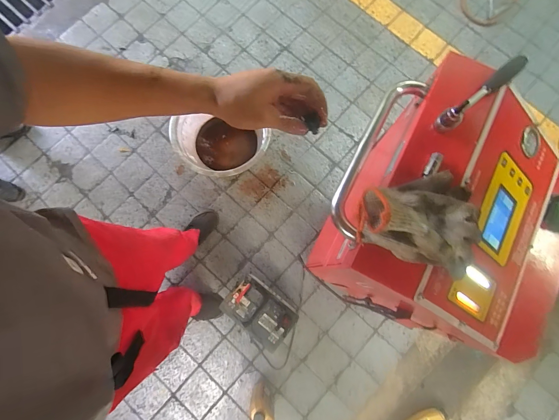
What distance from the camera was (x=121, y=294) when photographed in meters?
0.485

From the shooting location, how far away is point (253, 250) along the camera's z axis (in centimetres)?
136.1

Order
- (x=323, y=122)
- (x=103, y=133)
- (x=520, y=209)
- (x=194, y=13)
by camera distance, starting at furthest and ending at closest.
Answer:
1. (x=194, y=13)
2. (x=103, y=133)
3. (x=520, y=209)
4. (x=323, y=122)

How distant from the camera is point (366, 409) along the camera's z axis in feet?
4.323

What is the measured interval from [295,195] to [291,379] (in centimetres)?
80.3

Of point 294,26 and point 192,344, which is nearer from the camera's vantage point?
point 192,344

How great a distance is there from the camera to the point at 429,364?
1.296 meters

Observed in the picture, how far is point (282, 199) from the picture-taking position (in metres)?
1.413

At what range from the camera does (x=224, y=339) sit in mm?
1297

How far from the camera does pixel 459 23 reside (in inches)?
61.59

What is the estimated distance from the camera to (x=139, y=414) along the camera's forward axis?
1.214 metres

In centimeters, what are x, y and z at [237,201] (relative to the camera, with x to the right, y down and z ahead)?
(-19.6, -3.9, 141.1)

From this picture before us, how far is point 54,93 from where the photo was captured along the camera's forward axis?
0.337 meters

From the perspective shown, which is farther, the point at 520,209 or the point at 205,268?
the point at 205,268

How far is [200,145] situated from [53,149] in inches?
27.91

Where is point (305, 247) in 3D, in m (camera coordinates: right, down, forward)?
(0.118, 0.169, 1.356)

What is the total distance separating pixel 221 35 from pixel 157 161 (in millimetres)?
733

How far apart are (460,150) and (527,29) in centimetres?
165.0

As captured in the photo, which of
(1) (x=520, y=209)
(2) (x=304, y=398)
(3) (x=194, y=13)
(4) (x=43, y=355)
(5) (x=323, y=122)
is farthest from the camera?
(3) (x=194, y=13)

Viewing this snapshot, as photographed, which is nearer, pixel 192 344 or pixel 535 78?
pixel 192 344

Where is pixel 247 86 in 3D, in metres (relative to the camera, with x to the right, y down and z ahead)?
(-0.038, -0.145, 0.353)

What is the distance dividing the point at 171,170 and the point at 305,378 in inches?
43.63

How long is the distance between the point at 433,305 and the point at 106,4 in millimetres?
2076
